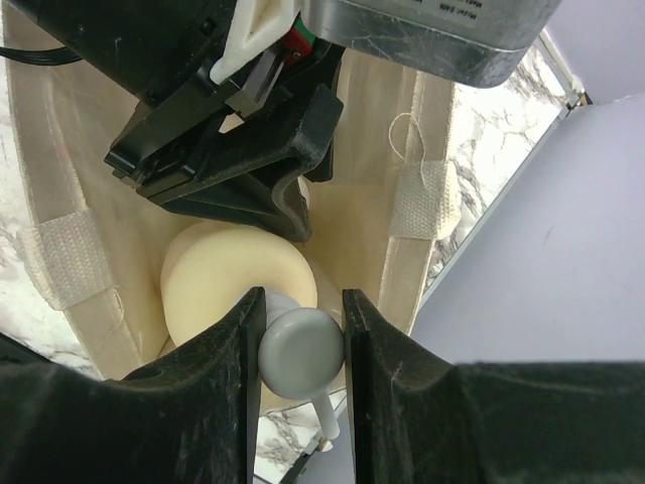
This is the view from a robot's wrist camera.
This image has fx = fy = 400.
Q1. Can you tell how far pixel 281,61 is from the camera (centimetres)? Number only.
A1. 10.6

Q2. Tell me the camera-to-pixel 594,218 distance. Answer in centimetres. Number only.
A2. 49.2

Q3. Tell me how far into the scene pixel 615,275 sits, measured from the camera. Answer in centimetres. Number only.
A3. 42.3

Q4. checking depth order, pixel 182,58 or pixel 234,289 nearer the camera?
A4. pixel 182,58

